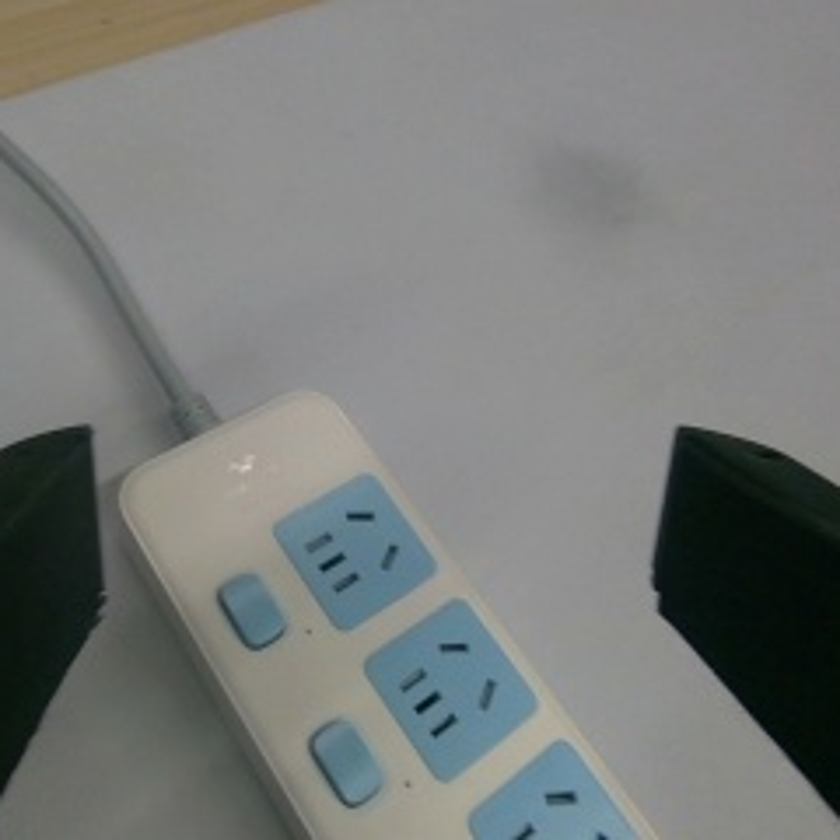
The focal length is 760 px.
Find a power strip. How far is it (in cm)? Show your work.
Position in the image: (411, 740)
Endpoints: (252, 756), (474, 596)
Size in pixels = √((474 - 252)² + (756 - 596)²) = 274 px
Physical size ≈ 7.0 cm
Distance = focal length × physical size / size in pixels = 760 × 7.0 / 274 = 19.4 cm
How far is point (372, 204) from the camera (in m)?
0.31
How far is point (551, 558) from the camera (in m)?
0.24
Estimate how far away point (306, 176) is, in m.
0.31
